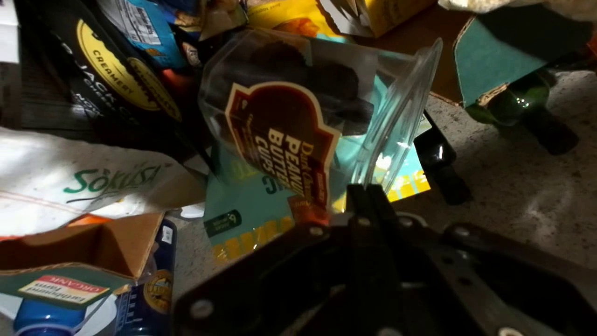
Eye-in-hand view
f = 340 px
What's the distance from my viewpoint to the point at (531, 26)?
24.7 centimeters.
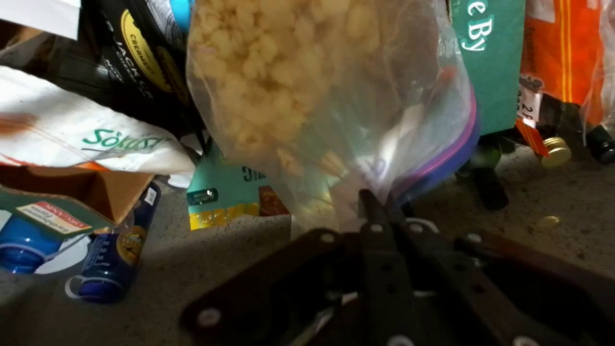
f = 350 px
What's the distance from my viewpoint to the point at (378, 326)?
7.4 centimeters.
